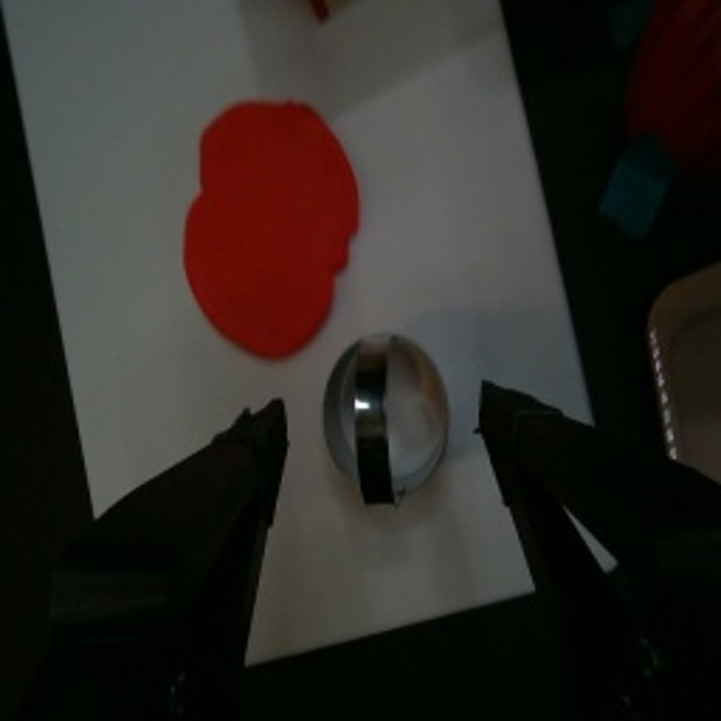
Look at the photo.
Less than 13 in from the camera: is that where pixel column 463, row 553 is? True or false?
true
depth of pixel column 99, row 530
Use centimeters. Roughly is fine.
It's 8 cm away.
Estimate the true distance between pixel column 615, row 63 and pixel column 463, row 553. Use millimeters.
Around 212 mm, point to point.
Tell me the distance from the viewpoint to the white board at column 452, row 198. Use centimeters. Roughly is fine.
It's about 24 cm away.
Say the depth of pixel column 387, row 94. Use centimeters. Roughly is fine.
About 25 cm from the camera.
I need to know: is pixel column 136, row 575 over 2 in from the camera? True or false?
true
